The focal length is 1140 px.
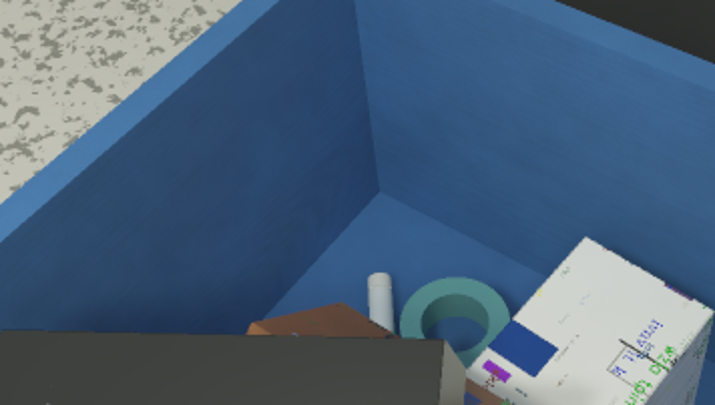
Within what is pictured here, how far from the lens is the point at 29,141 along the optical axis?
0.666 metres

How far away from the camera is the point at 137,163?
0.437m

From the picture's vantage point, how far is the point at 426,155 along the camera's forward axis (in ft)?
1.834

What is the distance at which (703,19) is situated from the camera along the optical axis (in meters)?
0.501

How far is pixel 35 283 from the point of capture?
1.380 ft

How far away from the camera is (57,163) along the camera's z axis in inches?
16.43
